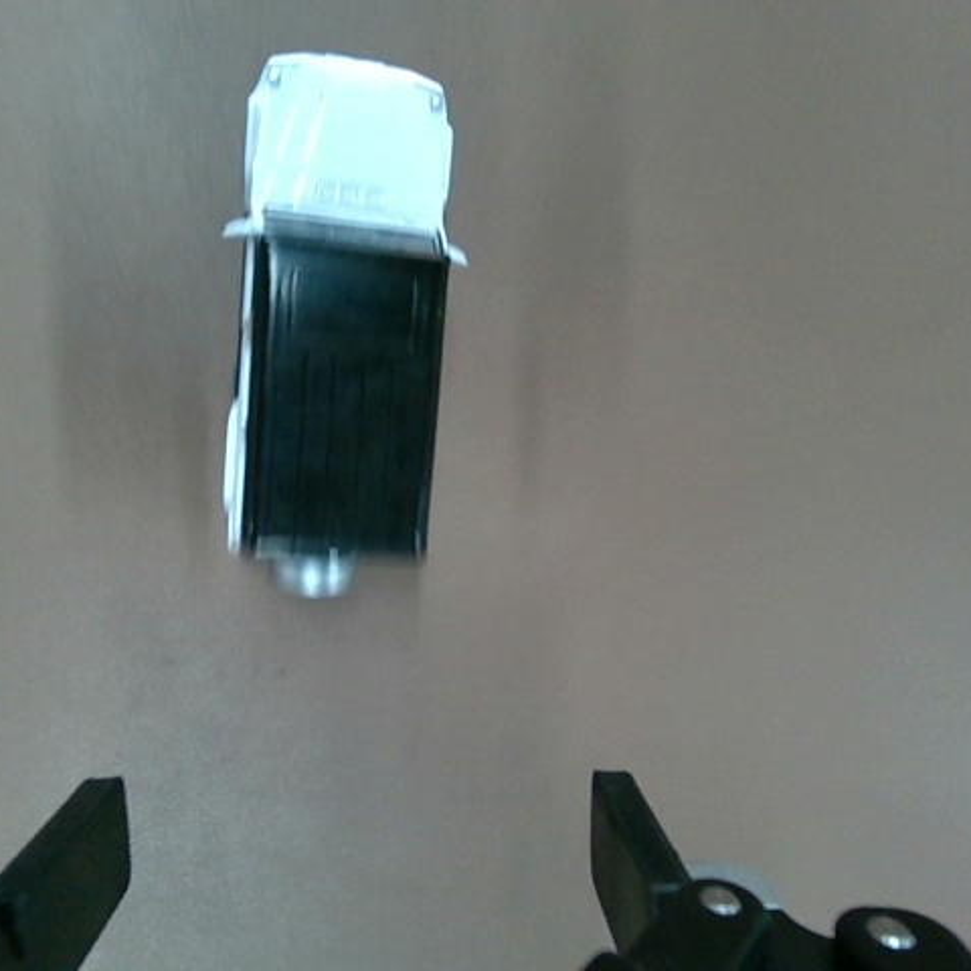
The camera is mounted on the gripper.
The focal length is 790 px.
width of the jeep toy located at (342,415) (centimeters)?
Approximately 4.4 cm
